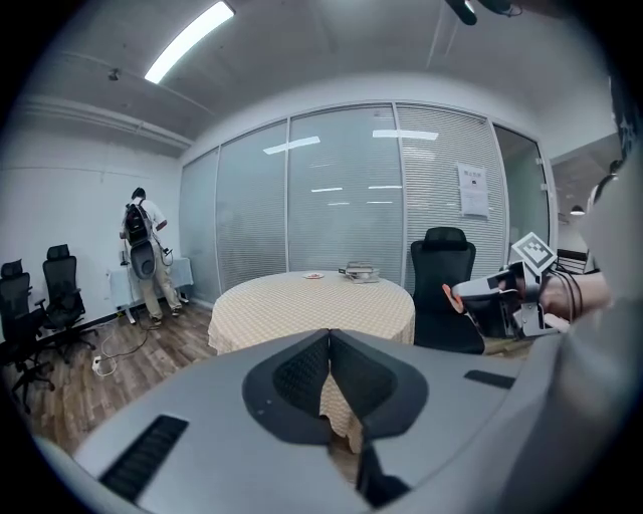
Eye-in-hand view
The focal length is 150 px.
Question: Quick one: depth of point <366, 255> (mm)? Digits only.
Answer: 1306

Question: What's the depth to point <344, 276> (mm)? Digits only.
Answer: 1090

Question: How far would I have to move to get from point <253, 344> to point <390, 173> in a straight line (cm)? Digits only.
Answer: 147.4

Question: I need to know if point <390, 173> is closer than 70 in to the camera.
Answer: yes

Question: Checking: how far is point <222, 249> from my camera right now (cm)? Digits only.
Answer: 172.5

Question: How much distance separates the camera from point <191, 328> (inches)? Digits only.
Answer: 54.7

